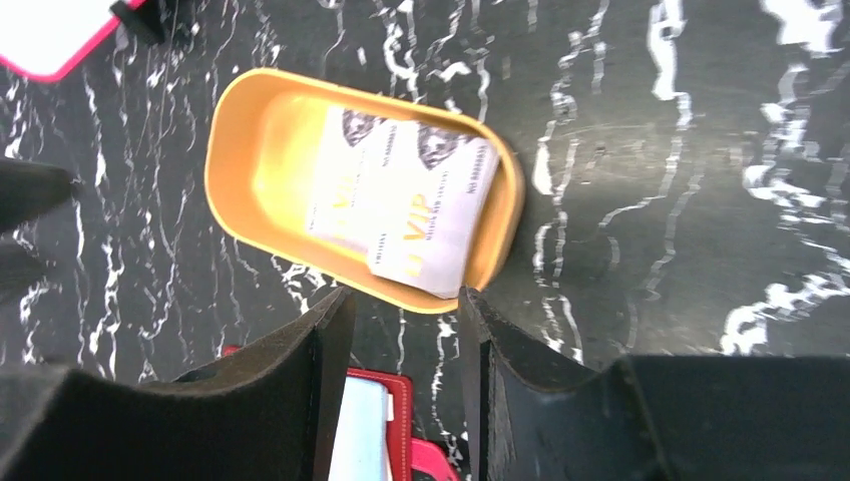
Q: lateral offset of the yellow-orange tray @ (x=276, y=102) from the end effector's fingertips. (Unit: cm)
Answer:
Roughly 8.8 centimeters to the left for the yellow-orange tray @ (x=276, y=102).
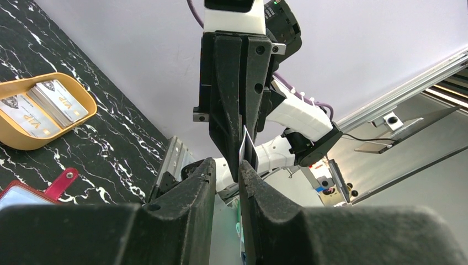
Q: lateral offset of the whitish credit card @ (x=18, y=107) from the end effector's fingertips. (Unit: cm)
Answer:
Roughly 34.4 centimeters to the left for the whitish credit card @ (x=18, y=107).
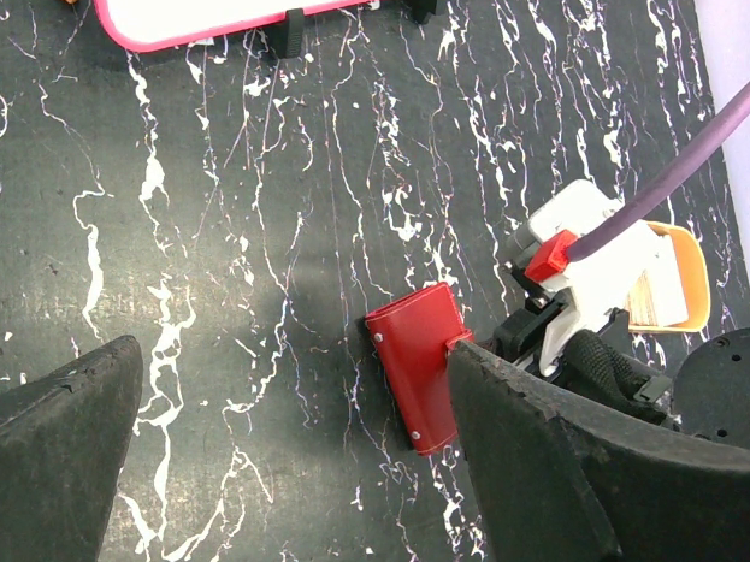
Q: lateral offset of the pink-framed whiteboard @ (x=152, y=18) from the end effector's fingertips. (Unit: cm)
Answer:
Roughly 8.2 centimeters to the left for the pink-framed whiteboard @ (x=152, y=18).
